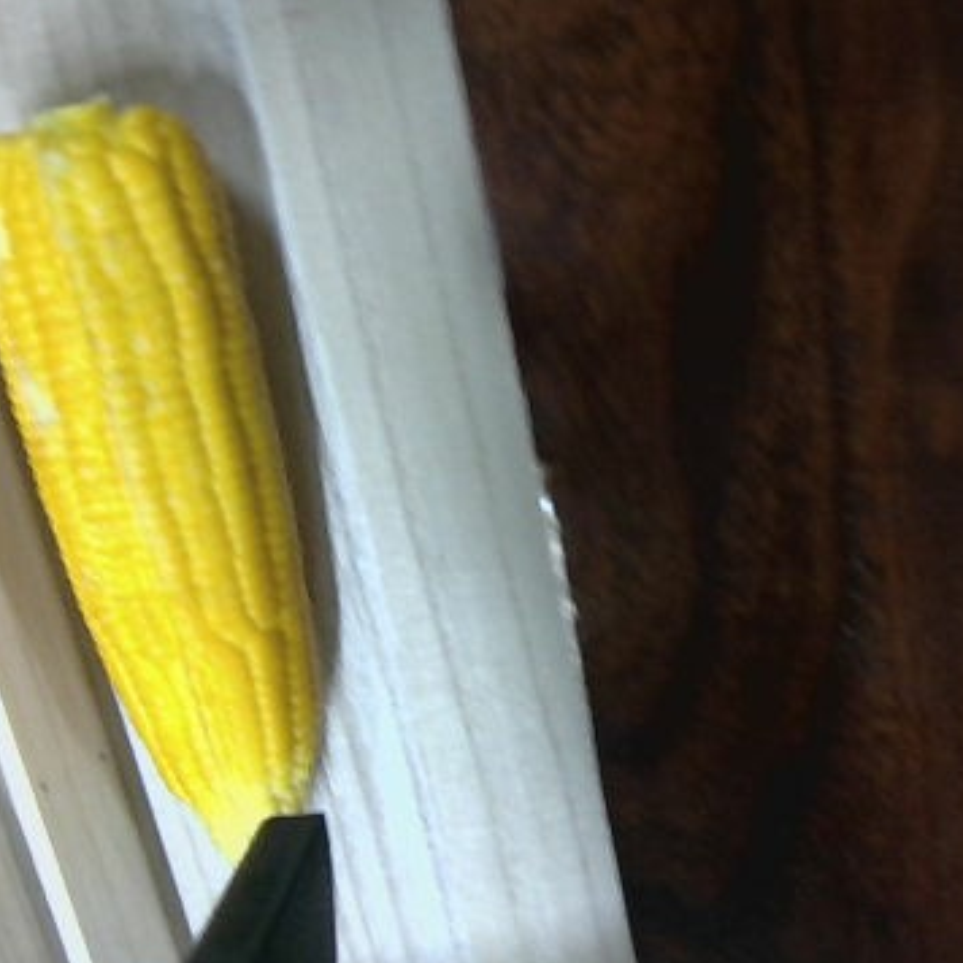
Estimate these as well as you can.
Should the hand be moved left or right to match up with the corn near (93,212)? Reply in plain English.
Should be left.
Along the gripper's pointing direction, would the corn lie beyond a 6.3 cm advance?
yes
In the tool frame, what's the up-or-down component of the offset to the corn from the tool axis? Reply in plain English.
It's 8 cm up.
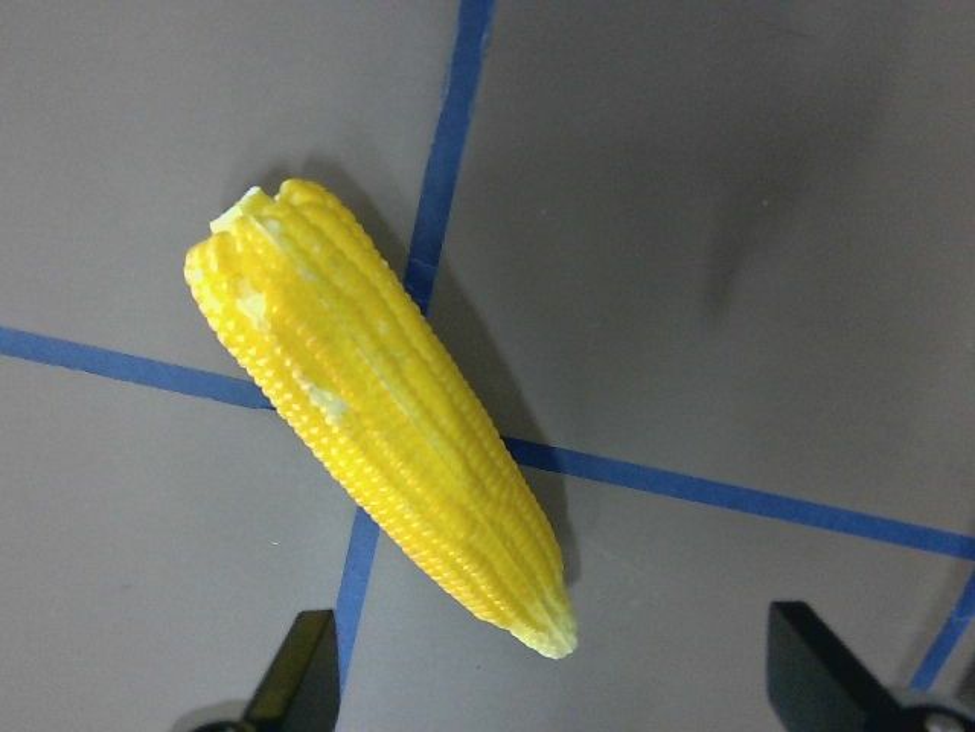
Should the hand be moved left or right to match up with the corn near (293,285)? Reply in plain English.
Should be left.
Along the gripper's pointing direction, would the corn lie beyond a 1 cm advance?
yes
In the tool frame, what's the up-or-down component of the offset to the corn from the tool axis? Reply in plain English.
It's 8 cm up.
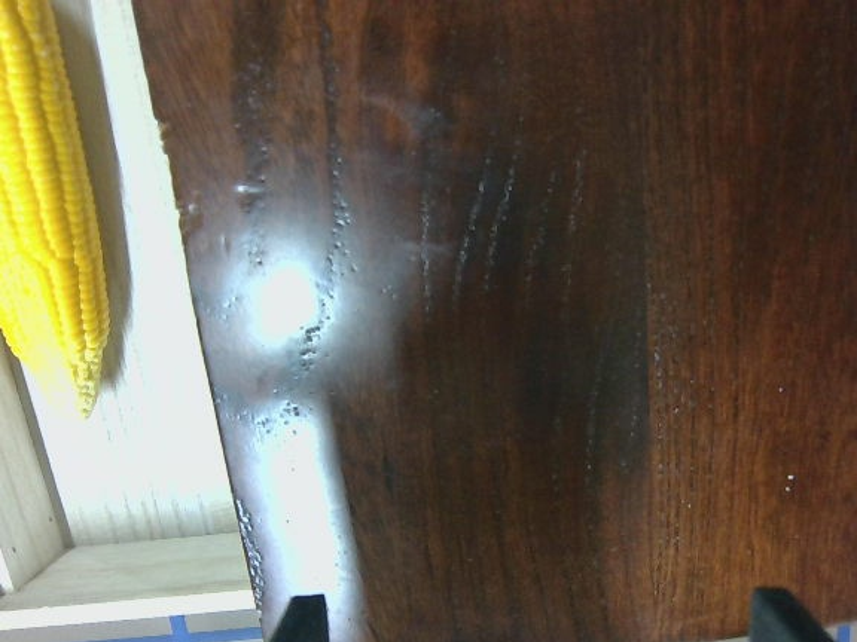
Should the hand be moved left or right to match up with the corn? Reply in plain English.
Should be left.
Along the gripper's pointing direction, would the corn lie beyond a 20 cm advance?
no
In the tool frame, what's the up-or-down component of the offset to the corn from the tool axis? Reply in plain English.
It's 7 cm up.
